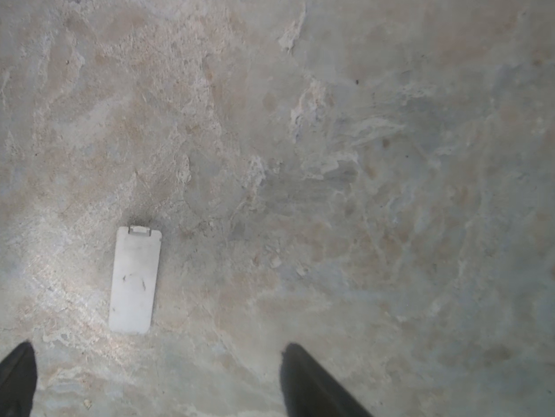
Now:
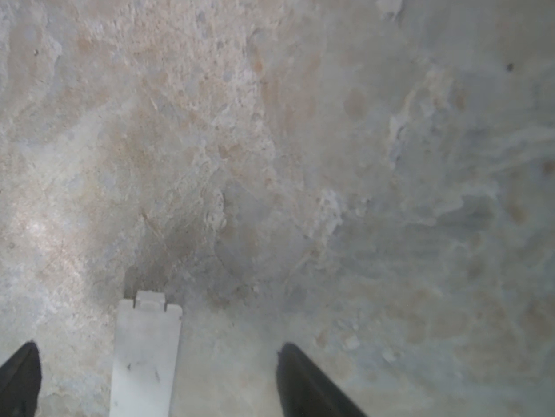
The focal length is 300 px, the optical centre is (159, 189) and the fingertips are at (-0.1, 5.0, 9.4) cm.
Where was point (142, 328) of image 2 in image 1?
[134, 246]
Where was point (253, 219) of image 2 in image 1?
[208, 175]
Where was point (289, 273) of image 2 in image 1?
[232, 213]
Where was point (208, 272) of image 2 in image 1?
[179, 212]
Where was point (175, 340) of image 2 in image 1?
[156, 256]
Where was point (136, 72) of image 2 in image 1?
[132, 77]
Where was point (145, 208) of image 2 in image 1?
[137, 167]
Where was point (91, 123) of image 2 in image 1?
[102, 109]
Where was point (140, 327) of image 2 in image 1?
[133, 246]
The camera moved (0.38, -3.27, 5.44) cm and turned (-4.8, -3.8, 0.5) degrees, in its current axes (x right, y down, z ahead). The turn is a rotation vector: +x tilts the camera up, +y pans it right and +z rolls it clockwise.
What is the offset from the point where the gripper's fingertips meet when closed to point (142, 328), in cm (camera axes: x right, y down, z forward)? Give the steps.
Match in image 1: (134, 246)
Lens distortion: small
With the camera's turn undone = (134, 246) rotated by (4.8, 3.8, -0.5) degrees = (155, 220)
Shift in y = 220 - 328 = -108 px
Pixels from centre = 220 - 189 = 31 px
Depth = (focal length * move down - pixels from centre * move ahead) / shift = (300 * (-3.27) - 31 * 5.44) / (-108) = (-981 - 168.64) / (-108) = -1149.64 / (-108) = 10.6 cm
Right of the camera ~ -0.6 cm
Down from the camera ~ 4.6 cm
From the fingertips = (right, down, depth) - fingertips = (-0.6, 4.6, 10.6) - (-0.1, 5.0, 9.4) = (-0.5, -0.4, 1.2) cm
If I closed now, would that point be between the fingertips? maybe
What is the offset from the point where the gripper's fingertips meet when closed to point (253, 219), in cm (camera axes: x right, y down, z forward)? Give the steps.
Match in image 1: (208, 175)
Lens distortion: small
With the camera's turn undone = (208, 175) rotated by (4.8, 3.8, -0.5) degrees = (229, 149)
Shift in y = 149 - 219 = -70 px
Pixels from centre = 149 - 189 = -40 px
Depth = (focal length * move down - pixels from centre * move ahead) / shift = (300 * (-3.27) - (-40) * 5.44) / (-70) = (-981 - (-217.6)) / (-70) = -763.4 / (-70) = 10.9 cm
Right of the camera = (x - centre x) * depth / focal length = (253 - 159) * 10.9 / 300 = 3.4 cm
Down from the camera = (y - centre y) * depth / focal length = (219 - 189) * 10.9 / 300 = 1.1 cm
From the fingertips = (right, down, depth) - fingertips = (3.4, 1.1, 10.9) - (-0.1, 5.0, 9.4) = (3.5, -3.9, 1.5) cm
If I closed now, would that point be between the fingertips? no
